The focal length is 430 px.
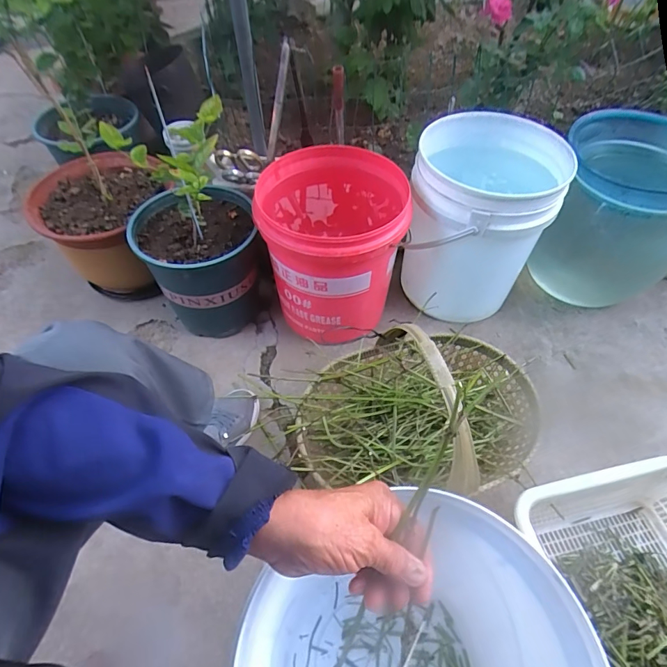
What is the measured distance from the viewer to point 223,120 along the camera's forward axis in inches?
46.76

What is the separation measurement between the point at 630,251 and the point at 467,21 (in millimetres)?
1522

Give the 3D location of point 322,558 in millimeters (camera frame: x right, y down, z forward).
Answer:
(-7, 151, 287)

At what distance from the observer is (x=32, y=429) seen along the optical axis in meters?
0.28

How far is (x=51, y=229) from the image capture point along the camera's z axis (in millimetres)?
902

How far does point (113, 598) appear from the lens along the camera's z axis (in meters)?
0.69

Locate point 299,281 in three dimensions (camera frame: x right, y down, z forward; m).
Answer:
(-0.067, -0.101, 0.835)

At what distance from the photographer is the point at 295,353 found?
3.278 feet

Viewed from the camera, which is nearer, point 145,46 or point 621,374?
point 621,374

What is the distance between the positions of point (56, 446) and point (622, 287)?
1.13m

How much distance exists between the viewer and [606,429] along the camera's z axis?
0.86 meters

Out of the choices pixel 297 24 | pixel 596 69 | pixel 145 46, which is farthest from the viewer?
pixel 297 24

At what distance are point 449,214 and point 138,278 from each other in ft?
2.33

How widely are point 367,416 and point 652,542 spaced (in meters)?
0.53

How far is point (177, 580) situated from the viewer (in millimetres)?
704

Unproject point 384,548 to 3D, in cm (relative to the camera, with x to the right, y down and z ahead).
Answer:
(3.7, 15.7, 31.2)

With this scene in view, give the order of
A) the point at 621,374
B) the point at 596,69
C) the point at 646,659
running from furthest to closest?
the point at 596,69 > the point at 621,374 > the point at 646,659

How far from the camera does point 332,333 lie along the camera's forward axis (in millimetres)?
949

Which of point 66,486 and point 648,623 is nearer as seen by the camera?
point 66,486

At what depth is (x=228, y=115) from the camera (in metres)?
1.25

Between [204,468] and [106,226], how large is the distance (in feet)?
2.66

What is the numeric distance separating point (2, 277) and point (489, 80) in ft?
4.37
